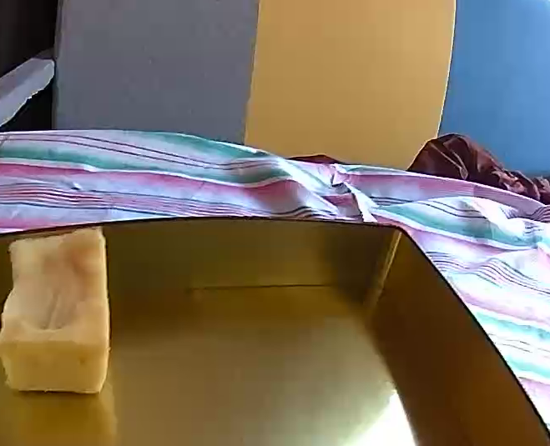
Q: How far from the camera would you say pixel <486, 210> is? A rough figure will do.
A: 0.52 meters
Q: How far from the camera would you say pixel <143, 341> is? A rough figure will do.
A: 0.27 meters
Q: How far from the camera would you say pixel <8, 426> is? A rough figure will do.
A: 0.21 meters
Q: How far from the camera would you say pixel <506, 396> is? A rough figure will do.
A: 0.23 meters
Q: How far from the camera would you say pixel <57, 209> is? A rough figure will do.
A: 0.39 meters
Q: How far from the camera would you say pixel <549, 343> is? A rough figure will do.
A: 0.37 meters
